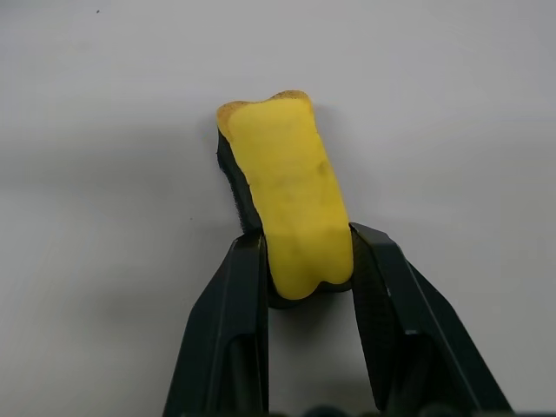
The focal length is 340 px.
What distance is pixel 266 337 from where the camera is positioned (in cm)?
7.1

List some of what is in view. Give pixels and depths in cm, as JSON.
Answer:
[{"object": "yellow eraser", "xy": [288, 191], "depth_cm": 9.3}]

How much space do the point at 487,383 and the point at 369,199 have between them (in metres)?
0.071

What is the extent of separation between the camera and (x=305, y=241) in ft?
0.294

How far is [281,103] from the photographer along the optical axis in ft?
0.339

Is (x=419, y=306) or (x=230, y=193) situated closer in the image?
(x=419, y=306)

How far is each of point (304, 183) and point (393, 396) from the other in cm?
5.4

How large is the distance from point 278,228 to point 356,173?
0.046 m

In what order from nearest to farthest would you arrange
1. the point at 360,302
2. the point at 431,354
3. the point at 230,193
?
1. the point at 431,354
2. the point at 360,302
3. the point at 230,193

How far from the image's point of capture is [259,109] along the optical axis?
0.332 ft

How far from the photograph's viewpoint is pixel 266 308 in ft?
0.239

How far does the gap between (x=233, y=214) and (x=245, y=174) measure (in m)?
0.019

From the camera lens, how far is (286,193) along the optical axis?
3.68 inches

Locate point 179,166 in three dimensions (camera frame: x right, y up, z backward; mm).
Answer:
(-33, 15, -119)

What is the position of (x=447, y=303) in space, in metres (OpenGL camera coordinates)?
(0.034, -0.019, -0.067)

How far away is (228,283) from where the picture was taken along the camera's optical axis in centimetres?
7.0

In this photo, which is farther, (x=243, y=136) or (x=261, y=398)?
(x=243, y=136)

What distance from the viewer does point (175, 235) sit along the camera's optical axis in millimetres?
111
